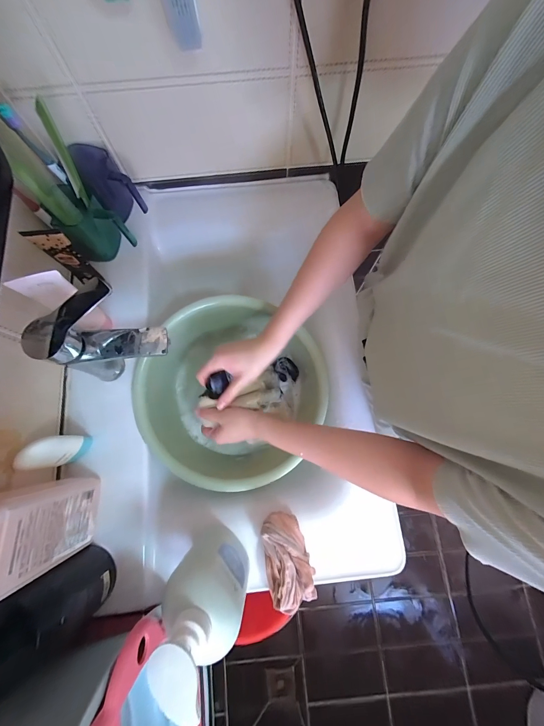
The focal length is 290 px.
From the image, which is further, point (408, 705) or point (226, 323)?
point (408, 705)

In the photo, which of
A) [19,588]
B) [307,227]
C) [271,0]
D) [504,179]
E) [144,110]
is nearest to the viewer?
[504,179]

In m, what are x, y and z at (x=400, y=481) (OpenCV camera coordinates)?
(0.143, 0.131, 0.319)

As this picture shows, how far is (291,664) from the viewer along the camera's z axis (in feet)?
3.668

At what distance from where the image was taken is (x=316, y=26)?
1.187 feet

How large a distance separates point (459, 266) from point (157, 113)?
508 millimetres

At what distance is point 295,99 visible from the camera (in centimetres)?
44.1

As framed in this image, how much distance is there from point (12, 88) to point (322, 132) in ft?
1.492

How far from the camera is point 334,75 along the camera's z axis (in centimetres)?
41.4

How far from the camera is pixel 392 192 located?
28.0 cm

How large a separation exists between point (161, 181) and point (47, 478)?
53.9 cm

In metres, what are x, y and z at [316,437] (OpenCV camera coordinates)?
(0.058, 0.098, 0.377)

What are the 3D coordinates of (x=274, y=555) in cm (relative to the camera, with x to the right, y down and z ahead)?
(0.3, 26.0, 38.6)

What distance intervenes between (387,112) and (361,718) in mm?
1905

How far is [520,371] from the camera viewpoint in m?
0.186

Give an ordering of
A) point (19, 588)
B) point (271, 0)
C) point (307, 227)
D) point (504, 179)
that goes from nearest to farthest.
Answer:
point (504, 179), point (19, 588), point (271, 0), point (307, 227)

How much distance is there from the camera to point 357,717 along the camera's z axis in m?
1.115

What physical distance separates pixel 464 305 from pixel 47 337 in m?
0.412

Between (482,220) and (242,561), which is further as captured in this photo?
(242,561)

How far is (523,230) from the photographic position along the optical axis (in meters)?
0.171

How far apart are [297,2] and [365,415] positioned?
1.766 feet

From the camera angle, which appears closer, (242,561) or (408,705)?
(242,561)

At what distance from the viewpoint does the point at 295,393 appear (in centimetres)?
56.3
